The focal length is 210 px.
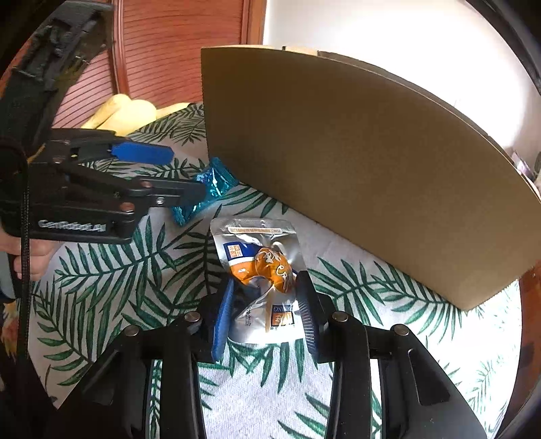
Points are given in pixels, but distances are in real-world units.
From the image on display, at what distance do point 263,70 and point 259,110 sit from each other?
0.03m

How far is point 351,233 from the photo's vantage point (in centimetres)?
14.8

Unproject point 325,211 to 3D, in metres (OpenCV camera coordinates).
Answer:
(0.045, -0.009, 0.150)

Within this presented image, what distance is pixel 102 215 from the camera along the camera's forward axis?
2.56 inches

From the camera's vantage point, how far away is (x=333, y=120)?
10.0cm

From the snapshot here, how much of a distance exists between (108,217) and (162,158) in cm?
11.3

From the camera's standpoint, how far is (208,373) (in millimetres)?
90

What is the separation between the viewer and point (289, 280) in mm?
108

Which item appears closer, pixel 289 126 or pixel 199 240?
pixel 289 126

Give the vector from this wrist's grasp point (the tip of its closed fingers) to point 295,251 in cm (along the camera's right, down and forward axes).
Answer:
(1.7, -2.0, -0.6)

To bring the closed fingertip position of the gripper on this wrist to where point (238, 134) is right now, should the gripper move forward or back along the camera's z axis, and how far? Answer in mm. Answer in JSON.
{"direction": "forward", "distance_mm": 21}

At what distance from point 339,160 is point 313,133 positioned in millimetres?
22

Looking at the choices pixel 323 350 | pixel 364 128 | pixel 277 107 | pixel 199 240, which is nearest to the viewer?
pixel 323 350

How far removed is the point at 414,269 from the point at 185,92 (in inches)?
38.50

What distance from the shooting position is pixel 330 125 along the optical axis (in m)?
0.10

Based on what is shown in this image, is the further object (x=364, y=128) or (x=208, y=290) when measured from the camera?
(x=208, y=290)

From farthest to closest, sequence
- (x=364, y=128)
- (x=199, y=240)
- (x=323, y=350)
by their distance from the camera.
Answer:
(x=199, y=240), (x=364, y=128), (x=323, y=350)

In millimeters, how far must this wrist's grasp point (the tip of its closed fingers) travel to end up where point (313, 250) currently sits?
42

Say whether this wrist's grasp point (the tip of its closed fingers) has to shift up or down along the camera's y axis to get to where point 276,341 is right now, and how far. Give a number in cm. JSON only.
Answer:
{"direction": "down", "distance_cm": 2.6}

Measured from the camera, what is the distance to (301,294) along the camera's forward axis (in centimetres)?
9.8

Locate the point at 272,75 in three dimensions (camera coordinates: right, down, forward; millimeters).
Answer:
(4, -87, 99)

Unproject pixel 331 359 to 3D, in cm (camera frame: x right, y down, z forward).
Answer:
(2.4, 4.9, 6.1)

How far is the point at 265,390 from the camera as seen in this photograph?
0.09 metres

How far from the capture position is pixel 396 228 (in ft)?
0.39

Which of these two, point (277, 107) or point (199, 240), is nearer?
point (277, 107)

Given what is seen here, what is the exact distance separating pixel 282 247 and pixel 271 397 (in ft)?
0.29

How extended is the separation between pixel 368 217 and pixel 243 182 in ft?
0.37
